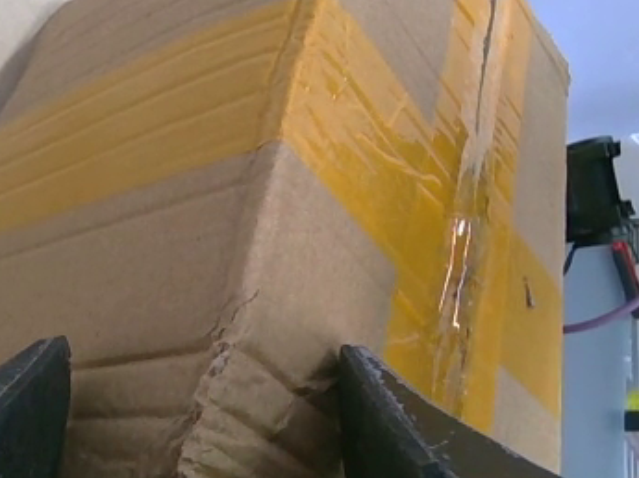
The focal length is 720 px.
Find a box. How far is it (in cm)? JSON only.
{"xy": [247, 176], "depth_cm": 14.5}
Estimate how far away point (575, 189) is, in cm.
59.8
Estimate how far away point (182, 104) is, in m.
0.178
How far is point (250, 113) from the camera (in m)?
0.156
